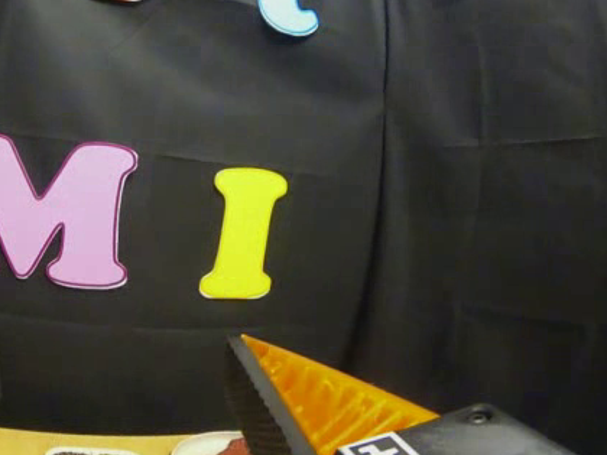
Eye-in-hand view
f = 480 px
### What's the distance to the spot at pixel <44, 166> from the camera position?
Somewhere near 73.5 centimeters.

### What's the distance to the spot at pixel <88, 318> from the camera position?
Somewhere near 80.7 centimeters.

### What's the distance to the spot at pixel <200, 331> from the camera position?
Somewhere near 92.5 centimeters.

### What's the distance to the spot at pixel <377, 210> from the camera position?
Somewhere near 113.9 centimeters.

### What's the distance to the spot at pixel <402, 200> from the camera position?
Somewhere near 110.3 centimeters.

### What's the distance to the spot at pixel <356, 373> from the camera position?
Somewhere near 111.8 centimeters.

